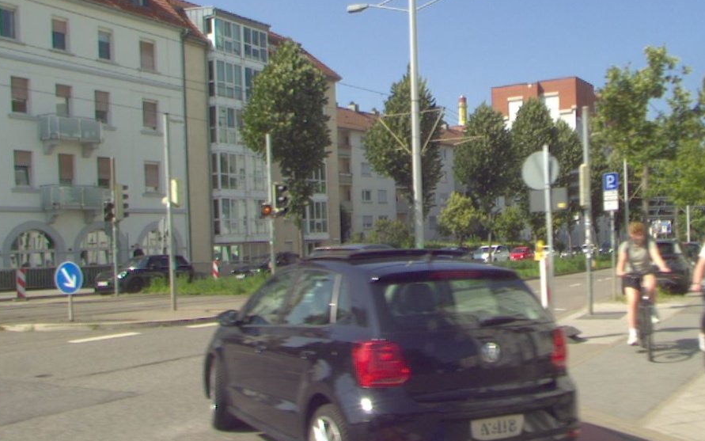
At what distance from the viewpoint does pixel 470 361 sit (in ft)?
14.0

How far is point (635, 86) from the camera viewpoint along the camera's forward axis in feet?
63.2

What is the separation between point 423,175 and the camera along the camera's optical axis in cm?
4201

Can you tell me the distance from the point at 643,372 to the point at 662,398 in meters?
1.61

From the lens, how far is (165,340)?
12.9 meters

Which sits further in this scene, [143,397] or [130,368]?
[130,368]

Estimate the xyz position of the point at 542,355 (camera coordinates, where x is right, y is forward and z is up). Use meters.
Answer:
(1.19, 4.78, -0.82)

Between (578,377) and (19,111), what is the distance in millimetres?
39430

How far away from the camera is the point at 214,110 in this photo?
4973 cm

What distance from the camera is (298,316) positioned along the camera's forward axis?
533 centimetres

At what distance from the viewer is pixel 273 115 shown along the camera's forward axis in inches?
1253

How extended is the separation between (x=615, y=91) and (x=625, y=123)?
880 mm

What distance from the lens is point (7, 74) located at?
38.8 m

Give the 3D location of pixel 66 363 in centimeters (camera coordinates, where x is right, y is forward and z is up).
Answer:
(-381, 1065, -184)

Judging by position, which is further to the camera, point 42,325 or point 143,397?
point 42,325

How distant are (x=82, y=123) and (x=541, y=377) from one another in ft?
132

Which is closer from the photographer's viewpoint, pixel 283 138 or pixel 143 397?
pixel 143 397

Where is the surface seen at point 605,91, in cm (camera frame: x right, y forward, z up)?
(642, 1939, 314)

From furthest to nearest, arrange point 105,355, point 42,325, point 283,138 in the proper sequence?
1. point 283,138
2. point 42,325
3. point 105,355

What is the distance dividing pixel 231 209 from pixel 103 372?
40.4 metres

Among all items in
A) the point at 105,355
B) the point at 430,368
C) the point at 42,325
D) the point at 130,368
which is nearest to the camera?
the point at 430,368

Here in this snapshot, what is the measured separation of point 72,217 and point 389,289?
3960cm

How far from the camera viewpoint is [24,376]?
950 cm
